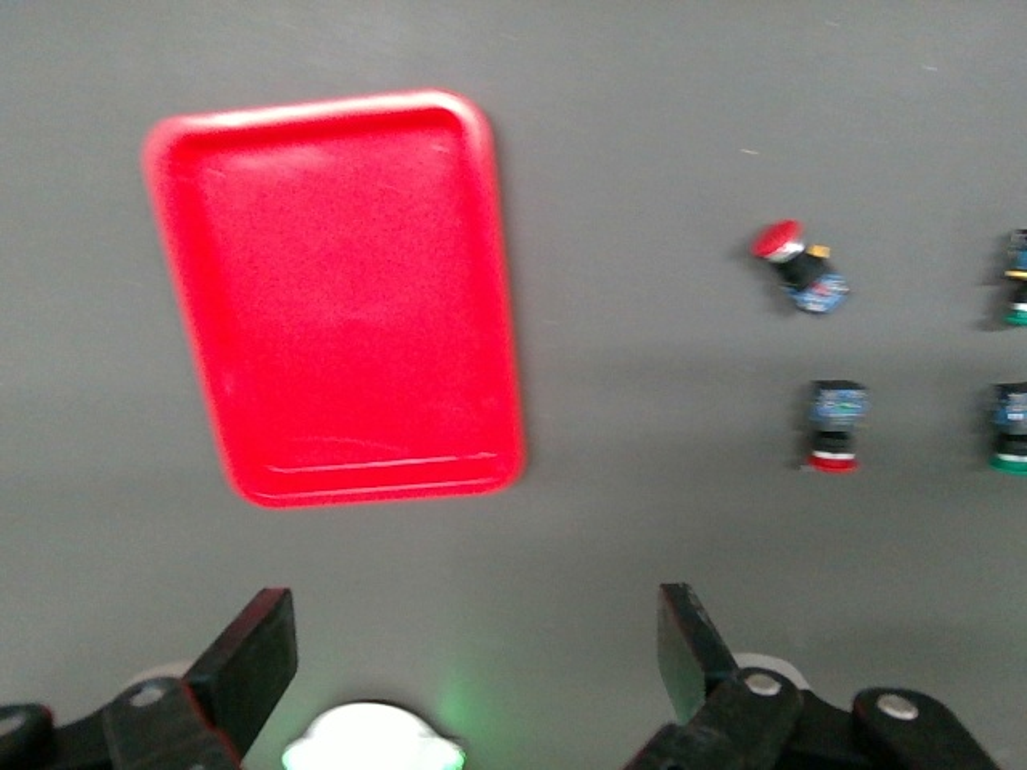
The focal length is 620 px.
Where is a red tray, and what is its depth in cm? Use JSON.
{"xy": [345, 297], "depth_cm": 53.6}
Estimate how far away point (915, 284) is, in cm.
52.4
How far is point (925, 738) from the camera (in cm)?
9.0
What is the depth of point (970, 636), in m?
0.633
